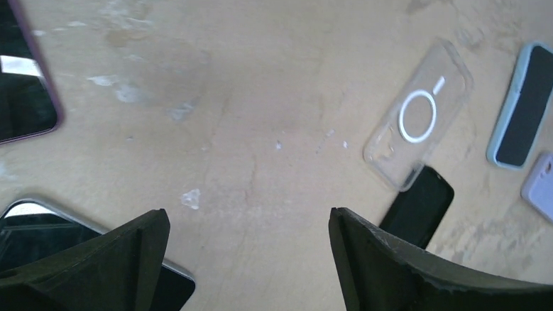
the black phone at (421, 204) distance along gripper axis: 118 mm
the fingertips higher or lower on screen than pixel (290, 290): Higher
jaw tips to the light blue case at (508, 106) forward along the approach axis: 217 mm
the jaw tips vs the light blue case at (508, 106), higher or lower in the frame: Lower
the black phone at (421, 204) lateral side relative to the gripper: Right
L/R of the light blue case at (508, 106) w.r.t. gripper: Right
